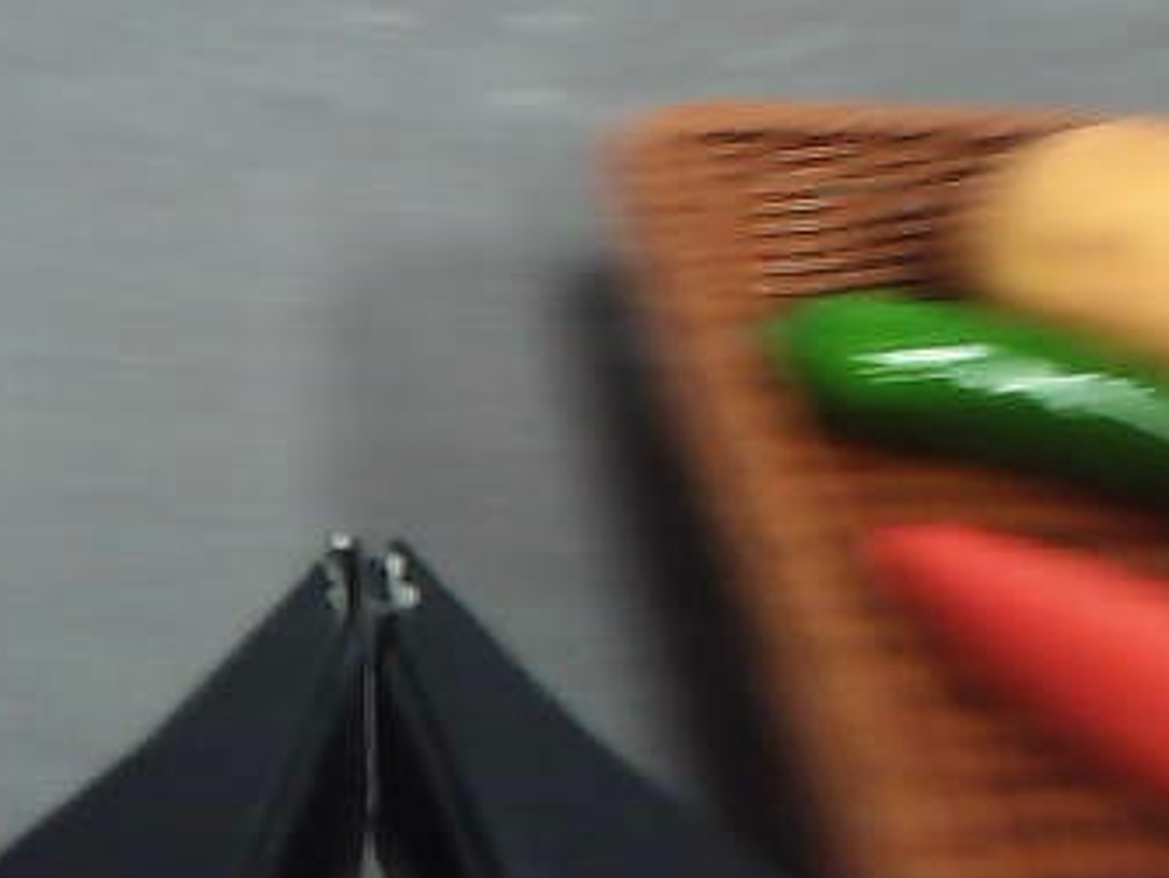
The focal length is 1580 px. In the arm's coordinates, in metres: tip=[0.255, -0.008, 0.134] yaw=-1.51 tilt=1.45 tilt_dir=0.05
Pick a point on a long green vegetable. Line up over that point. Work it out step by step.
Long green vegetable: at (1114, 432)
Spot straight below the gripper: below the picture
Error right in the picture ~ 0.162 m
Error up in the picture ~ 0.171 m
Picture right, in the arm's axes = (cos(yaw), sin(yaw)) = (cos(-1.51), sin(-1.51)) = (0.061, -0.998)
Picture up, in the arm's axes = (-sin(yaw), cos(yaw)) = (0.998, 0.061)
Move = error right * picture right + error up * picture up = 0.162 * (0.061, -0.998) + 0.171 * (0.998, 0.061) = (0.181, -0.151) m
New position = tip + move = (0.255, -0.008) + (0.181, -0.151) = (0.436, -0.159) m
Distance to move = sqrt(0.181**2 + (-0.151)**2) = 0.236 m
Lined up already (within 0.02 m)? 0.236 >= 0.02, so no
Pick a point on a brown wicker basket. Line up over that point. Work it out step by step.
Brown wicker basket: at (799, 592)
Spot straight below the gripper: below the picture
Error right in the picture ~ 0.077 m
Error up in the picture ~ 0.101 m
Picture right, in the arm's axes = (cos(yaw), sin(yaw)) = (cos(-1.51), sin(-1.51)) = (0.061, -0.998)
Picture up, in the arm's axes = (-sin(yaw), cos(yaw)) = (0.998, 0.061)
Move = error right * picture right + error up * picture up = 0.077 * (0.061, -0.998) + 0.101 * (0.998, 0.061) = (0.105, -0.071) m
New position = tip + move = (0.255, -0.008) + (0.105, -0.071) = (0.360, -0.079) m
Distance to move = sqrt(0.105**2 + (-0.071)**2) = 0.127 m
Lined up already (within 0.02 m)? 0.127 >= 0.02, so no
